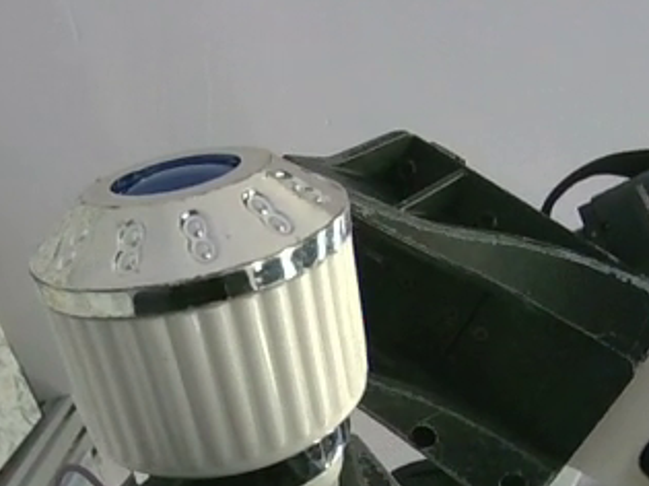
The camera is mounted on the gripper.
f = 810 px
measured depth of pixel (x=242, y=103) (inches) ... 31.2
pixel (x=489, y=237) z distance from camera (inches) ... 8.9
range pixel (x=489, y=237) to pixel (x=248, y=180) (inches) ... 5.7
